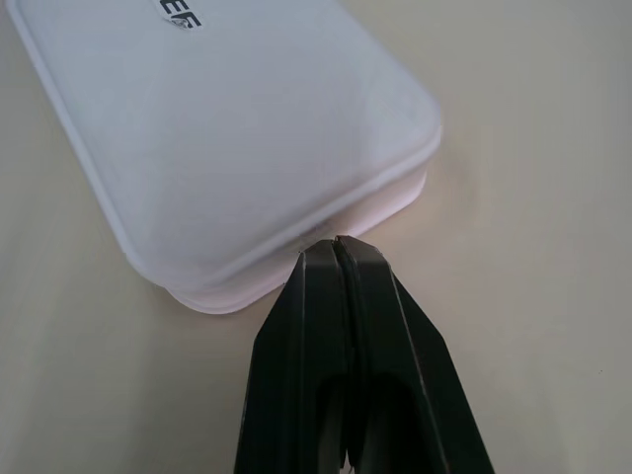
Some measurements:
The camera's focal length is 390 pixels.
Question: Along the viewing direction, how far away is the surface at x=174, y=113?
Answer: 104 mm.

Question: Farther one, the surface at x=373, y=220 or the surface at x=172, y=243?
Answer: The surface at x=373, y=220.

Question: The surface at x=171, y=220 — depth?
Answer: 90 mm.

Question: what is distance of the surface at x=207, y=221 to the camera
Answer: 89 mm.

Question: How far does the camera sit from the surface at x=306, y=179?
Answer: 92 mm.

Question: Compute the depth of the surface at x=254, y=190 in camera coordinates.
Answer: 91 mm.

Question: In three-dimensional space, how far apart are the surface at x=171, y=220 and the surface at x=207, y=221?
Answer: 9 mm.

